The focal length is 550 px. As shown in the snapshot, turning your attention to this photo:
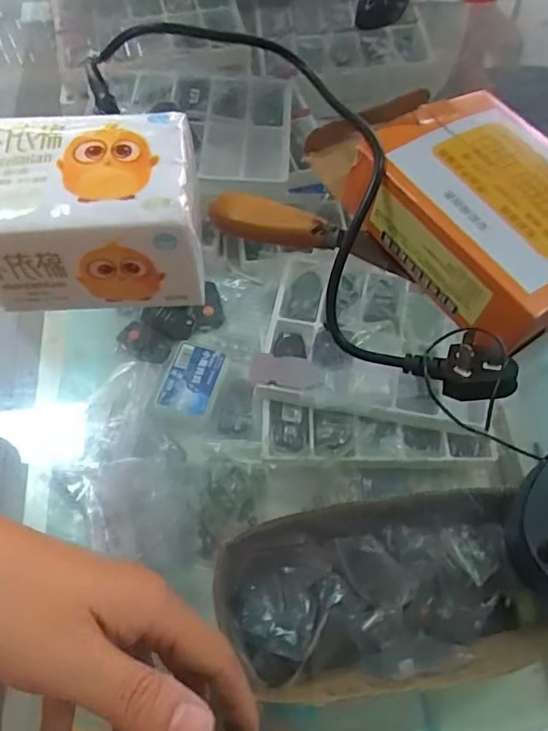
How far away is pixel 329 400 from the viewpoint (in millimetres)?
564

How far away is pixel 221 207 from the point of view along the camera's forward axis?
34.2 centimetres

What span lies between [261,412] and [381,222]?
30.8cm

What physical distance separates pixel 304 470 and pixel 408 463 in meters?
0.108

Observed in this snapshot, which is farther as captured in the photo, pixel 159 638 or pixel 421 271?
pixel 421 271

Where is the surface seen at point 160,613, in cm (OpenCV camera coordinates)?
(-4.1, 8.9, 19.8)

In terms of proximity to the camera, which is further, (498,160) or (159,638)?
(498,160)

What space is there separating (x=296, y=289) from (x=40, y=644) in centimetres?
49.7

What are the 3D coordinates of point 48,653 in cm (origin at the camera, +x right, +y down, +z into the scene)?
(-7.0, 9.0, 17.2)

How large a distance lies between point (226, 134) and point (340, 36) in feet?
0.957

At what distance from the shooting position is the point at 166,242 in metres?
0.278

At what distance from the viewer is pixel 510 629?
510 millimetres

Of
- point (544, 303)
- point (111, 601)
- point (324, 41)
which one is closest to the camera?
point (111, 601)

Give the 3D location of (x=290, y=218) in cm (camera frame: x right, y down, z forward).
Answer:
(1.0, -9.1, 34.1)

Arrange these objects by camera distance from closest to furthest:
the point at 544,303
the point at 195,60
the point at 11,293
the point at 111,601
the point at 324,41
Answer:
1. the point at 111,601
2. the point at 544,303
3. the point at 11,293
4. the point at 195,60
5. the point at 324,41

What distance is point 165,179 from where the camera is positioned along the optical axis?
10.90 inches

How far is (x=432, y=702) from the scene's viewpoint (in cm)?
49.3

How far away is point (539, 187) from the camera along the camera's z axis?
0.311 metres

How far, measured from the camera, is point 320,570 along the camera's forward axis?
1.616 feet

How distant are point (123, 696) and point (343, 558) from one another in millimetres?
349

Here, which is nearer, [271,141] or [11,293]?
[11,293]

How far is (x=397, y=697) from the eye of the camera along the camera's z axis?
49.6 cm

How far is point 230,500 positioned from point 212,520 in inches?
1.00
